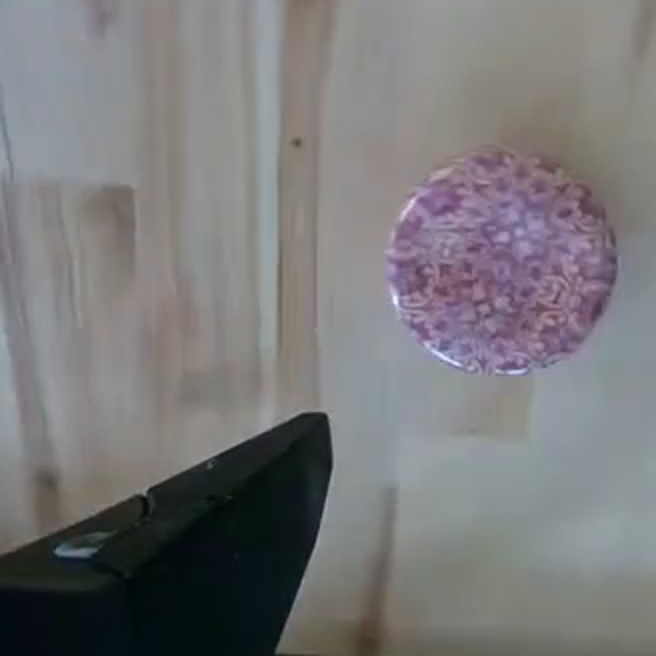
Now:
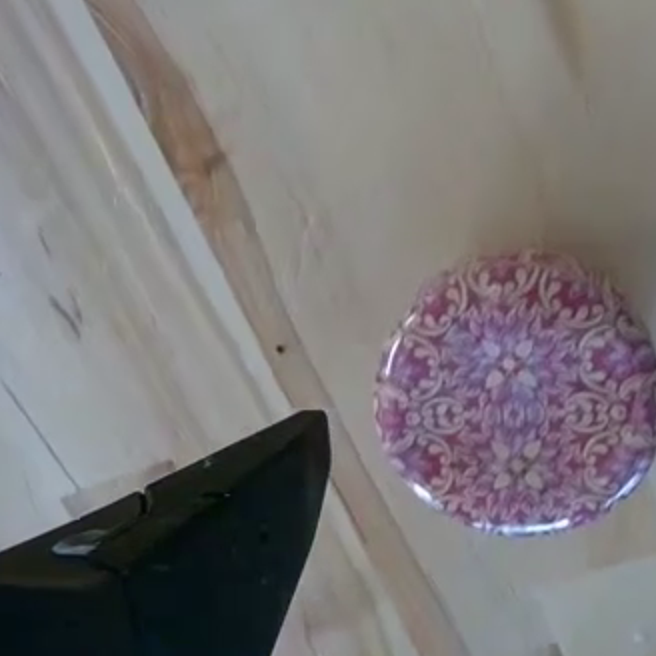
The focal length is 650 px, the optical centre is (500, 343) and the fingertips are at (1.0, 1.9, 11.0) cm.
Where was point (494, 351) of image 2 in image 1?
[514, 217]
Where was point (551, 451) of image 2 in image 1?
[513, 309]
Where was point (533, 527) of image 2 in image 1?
[466, 362]
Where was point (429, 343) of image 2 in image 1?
[471, 187]
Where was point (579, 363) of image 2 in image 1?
[566, 253]
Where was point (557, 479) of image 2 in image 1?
[507, 331]
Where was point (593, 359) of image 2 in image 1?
[577, 255]
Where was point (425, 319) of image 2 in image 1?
[477, 167]
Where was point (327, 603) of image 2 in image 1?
[216, 376]
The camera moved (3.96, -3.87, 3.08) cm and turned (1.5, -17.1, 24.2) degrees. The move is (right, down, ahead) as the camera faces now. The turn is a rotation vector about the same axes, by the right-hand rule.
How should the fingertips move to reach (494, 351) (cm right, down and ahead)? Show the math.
Same point in image 1: (514, 217)
Lens distortion: small
Without the rotation = (514, 217) rotated by (-1.5, 17.1, -24.2) degrees = (656, 194)
Shift in x = 656 - 494 = 162 px
Pixels from centre = 656 - 500 = 156 px
Depth = (focal length * move right - pixels from centre * move ahead) / shift = (650 * 3.96 - 156 * 3.08) / 162 = (2574 - 480.48) / 162 = 2093.52 / 162 = 12.9 cm
Right of the camera = (x - centre x) * depth / focal length = (494 - 500) * 12.9 / 650 = -0.1 cm
Down from the camera = (y - centre y) * depth / focal length = (351 - 343) * 12.9 / 650 = 0.2 cm
Offset = (right, down, depth) - fingertips = (-0.1, 0.2, 12.9) - (1.0, 1.9, 11.0) = (-1.1, -1.7, 1.9) cm
Would closing now pinch that exact spot? no
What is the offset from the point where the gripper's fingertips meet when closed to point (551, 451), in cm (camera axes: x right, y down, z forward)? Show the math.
Same point in image 1: (513, 309)
Lens distortion: small
Without the rotation = (513, 309) rotated by (-1.5, 17.1, -24.2) degrees = (695, 280)
Shift in y = 280 - 451 = -171 px
Pixels from centre = 280 - 343 = -63 px
Depth = (focal length * move down - pixels from centre * move ahead) / shift = (650 * (-3.87) - (-63) * 3.08) / (-171) = (-2515.5 - (-194.04)) / (-171) = -2321.46 / (-171) = 13.6 cm
Right of the camera = (x - centre x) * depth / focal length = (551 - 500) * 13.6 / 650 = 1.1 cm
Down from the camera = (y - centre y) * depth / focal length = (451 - 343) * 13.6 / 650 = 2.3 cm
Offset = (right, down, depth) - fingertips = (1.1, 2.3, 13.6) - (1.0, 1.9, 11.0) = (0.1, 0.4, 2.6) cm
Would closing now pinch that exact spot? no
